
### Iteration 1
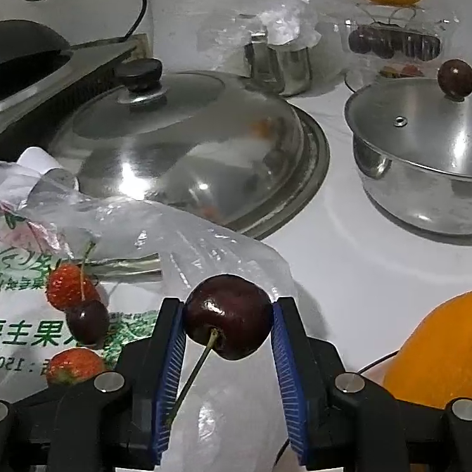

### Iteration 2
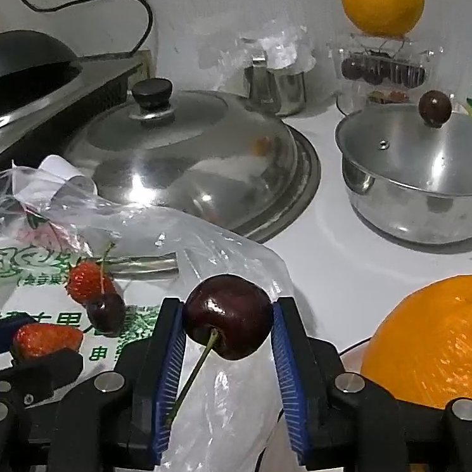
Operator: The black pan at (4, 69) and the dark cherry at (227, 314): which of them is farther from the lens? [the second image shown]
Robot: black pan
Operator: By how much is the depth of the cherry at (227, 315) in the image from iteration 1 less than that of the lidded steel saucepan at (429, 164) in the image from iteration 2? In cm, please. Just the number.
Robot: 20.6
